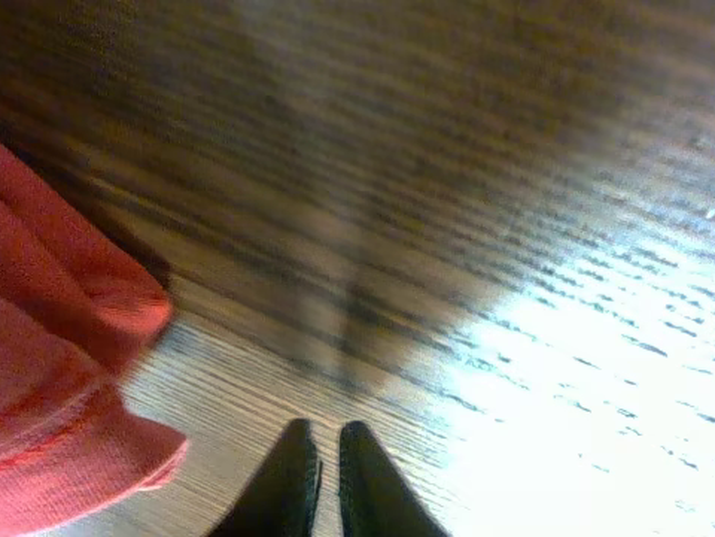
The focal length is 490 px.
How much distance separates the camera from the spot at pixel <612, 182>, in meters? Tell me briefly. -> From where the picture was taken, the spot at pixel <612, 182> is about 0.071 meters away.
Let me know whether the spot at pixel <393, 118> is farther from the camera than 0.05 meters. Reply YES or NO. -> YES.
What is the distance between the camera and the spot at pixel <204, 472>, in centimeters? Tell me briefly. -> The spot at pixel <204, 472> is at a depth of 13.6 centimeters.
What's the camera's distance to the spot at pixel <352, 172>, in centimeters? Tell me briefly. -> The z-distance from the camera to the spot at pixel <352, 172> is 8.0 centimeters.
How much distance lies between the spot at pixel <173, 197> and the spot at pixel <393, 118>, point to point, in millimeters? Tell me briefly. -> The distance from the spot at pixel <173, 197> to the spot at pixel <393, 118> is 46 millimeters.
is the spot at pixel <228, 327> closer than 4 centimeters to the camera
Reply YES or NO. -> NO.
